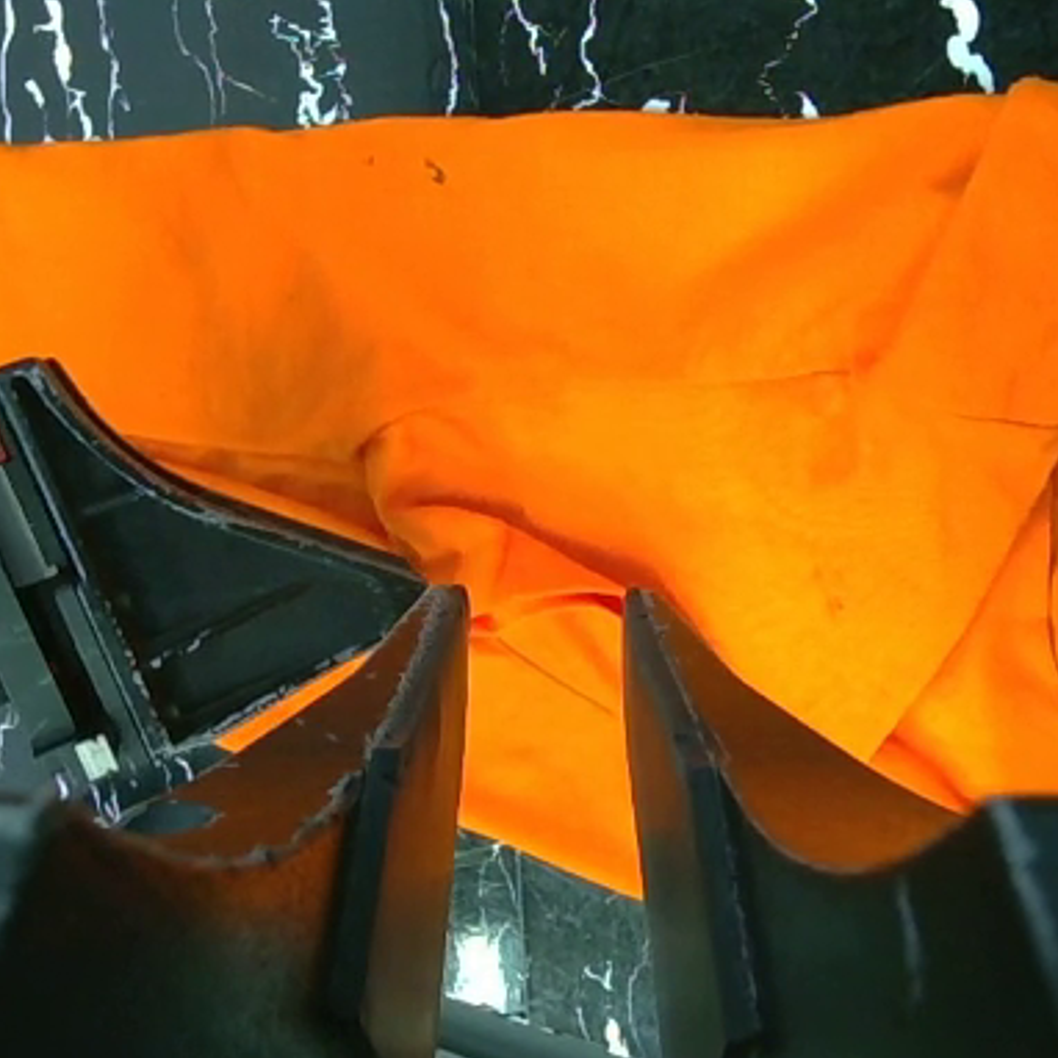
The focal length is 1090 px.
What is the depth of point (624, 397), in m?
0.290
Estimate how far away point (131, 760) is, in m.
0.256
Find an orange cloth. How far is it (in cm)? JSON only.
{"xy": [774, 372], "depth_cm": 26.4}
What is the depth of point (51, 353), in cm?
41.2
